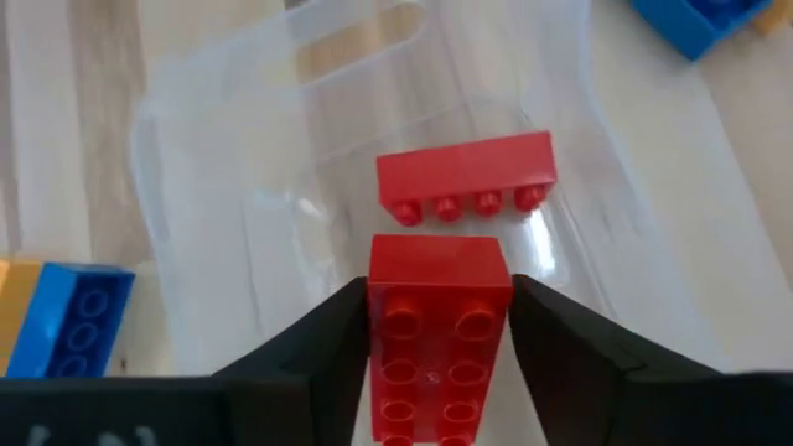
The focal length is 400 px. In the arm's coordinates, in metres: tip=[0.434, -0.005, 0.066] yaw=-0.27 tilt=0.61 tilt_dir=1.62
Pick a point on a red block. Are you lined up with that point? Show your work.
Red block: at (436, 328)
Going straight down, the gripper lands at: (441, 293)
Gap right in the image ≈ 0.000 m
Gap up in the image ≈ -0.009 m
Image right, in the arm's axes = (cos(yaw), sin(yaw)) = (cos(-0.27), sin(-0.27)) = (0.964, -0.267)
Image up, in the arm's axes = (-sin(yaw), cos(yaw)) = (0.267, 0.964)
Move = gap right × image right + gap up × image up = 0.000 × (0.964, -0.267) + (-0.009) × (0.267, 0.964) = (-0.002, -0.009) m
Goal = tip + move = (0.434, -0.005) + (-0.002, -0.009) = (0.432, -0.014) m
Distance to move = √((-0.002)² + (-0.009)²) = 0.009 m
Lined up (within 0.02 m)? 0.009 < 0.02, so yes
